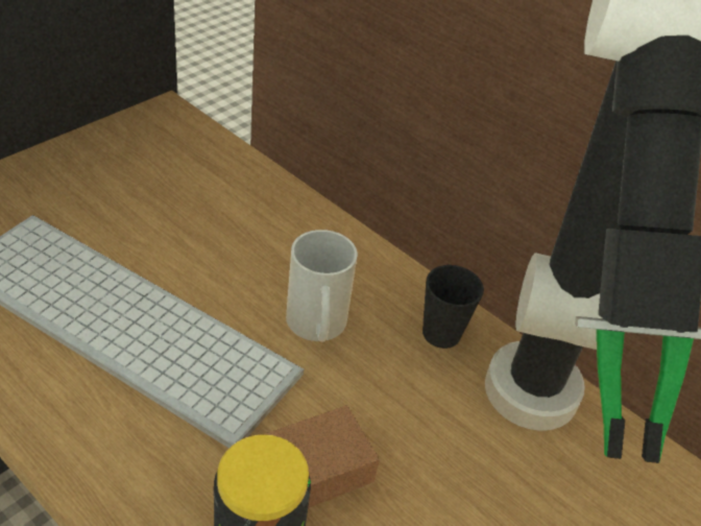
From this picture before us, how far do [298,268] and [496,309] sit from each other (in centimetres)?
51.8

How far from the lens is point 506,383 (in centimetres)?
95.2

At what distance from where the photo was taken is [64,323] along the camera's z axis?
0.970 meters

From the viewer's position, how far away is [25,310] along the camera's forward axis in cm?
98.1

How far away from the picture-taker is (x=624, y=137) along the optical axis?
0.744 meters

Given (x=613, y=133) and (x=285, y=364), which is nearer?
(x=613, y=133)

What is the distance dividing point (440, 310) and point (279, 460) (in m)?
0.331

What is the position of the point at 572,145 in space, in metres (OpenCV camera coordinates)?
(0.299, -0.158, 1.111)

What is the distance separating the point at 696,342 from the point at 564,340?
0.347 meters

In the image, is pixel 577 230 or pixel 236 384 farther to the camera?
pixel 236 384

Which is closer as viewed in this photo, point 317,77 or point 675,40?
point 675,40

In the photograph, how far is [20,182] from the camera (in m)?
1.166

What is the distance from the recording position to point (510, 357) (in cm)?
98.1

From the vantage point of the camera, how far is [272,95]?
4.976 ft

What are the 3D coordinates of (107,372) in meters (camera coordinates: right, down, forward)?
(-0.275, 0.124, 0.943)

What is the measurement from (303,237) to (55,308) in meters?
0.306

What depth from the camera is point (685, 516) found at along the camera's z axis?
0.890 m
